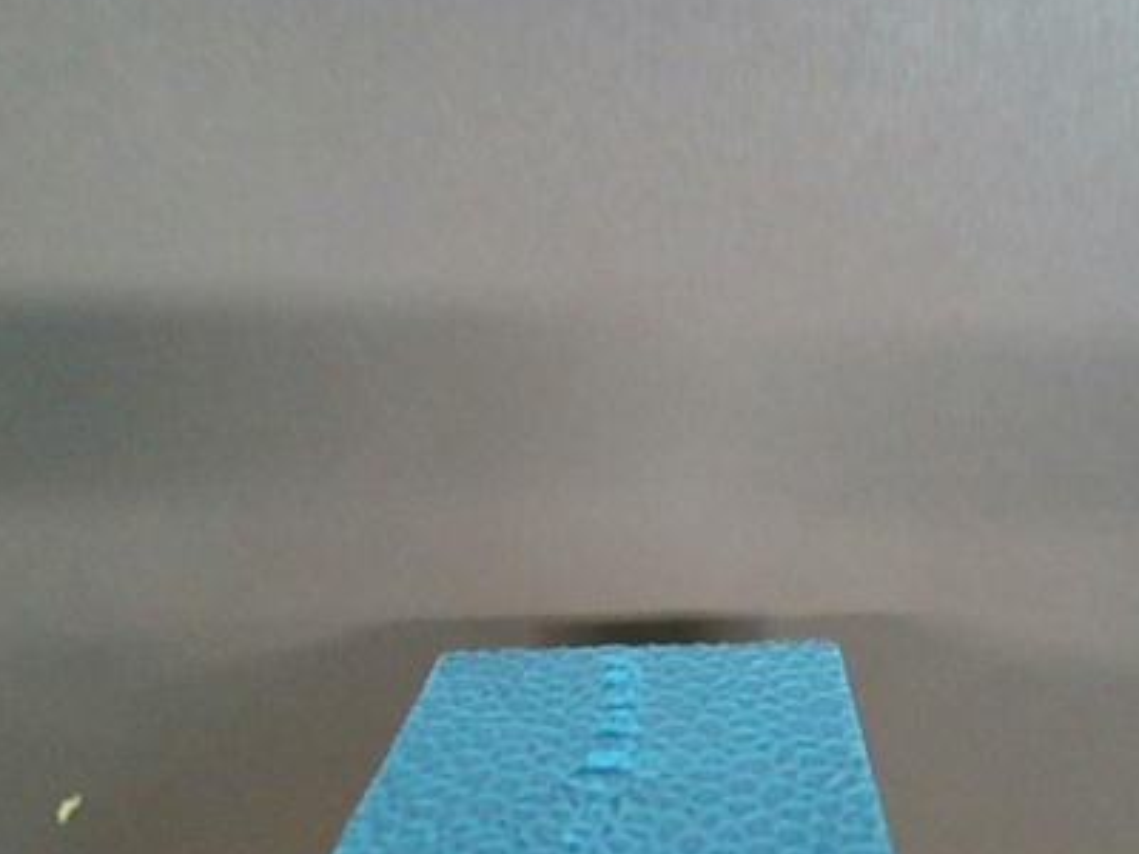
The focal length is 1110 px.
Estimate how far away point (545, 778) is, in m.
0.12
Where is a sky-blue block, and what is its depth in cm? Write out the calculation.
Location: (633, 812)
Edges: (353, 818), (882, 811)
Size in the image = √((882 - 353)² + (818 - 811)²) = 529 px
Physical size ≈ 5.6 cm
Distance from the camera = focal length · physical size / size in the image = 1110 · 5.6 / 529 = 11.8 cm
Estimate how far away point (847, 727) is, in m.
0.13
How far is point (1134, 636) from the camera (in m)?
0.19
